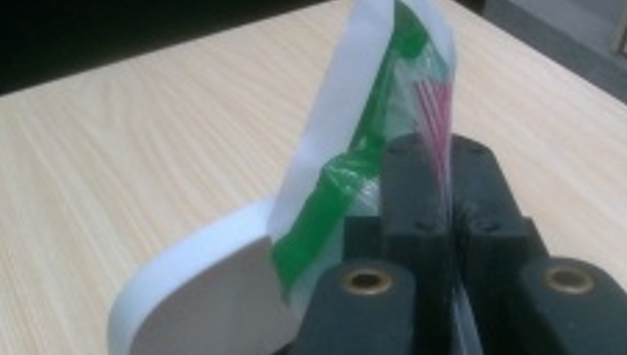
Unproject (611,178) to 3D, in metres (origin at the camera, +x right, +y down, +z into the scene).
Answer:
(0.214, 0.001, 0.415)

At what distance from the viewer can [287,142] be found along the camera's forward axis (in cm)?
44.0

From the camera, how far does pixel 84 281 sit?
35.6cm

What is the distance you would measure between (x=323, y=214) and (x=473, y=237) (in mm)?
45

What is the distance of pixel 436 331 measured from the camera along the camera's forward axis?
79 millimetres

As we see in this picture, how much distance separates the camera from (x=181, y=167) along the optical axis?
16.59 inches

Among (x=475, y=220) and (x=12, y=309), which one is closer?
(x=475, y=220)

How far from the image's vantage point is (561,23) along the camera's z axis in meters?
1.972

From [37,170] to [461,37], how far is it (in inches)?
14.54

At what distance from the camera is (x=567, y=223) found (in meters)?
0.384

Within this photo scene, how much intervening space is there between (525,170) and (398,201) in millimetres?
361

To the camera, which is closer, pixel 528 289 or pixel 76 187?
pixel 528 289

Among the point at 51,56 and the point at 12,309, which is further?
the point at 51,56

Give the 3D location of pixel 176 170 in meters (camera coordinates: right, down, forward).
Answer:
(-0.091, -0.005, 0.420)

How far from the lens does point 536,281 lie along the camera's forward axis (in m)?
0.068

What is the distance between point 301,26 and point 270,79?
0.088 metres

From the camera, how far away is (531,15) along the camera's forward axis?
2014mm

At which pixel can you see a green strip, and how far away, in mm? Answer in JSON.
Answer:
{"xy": [348, 184], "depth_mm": 117}
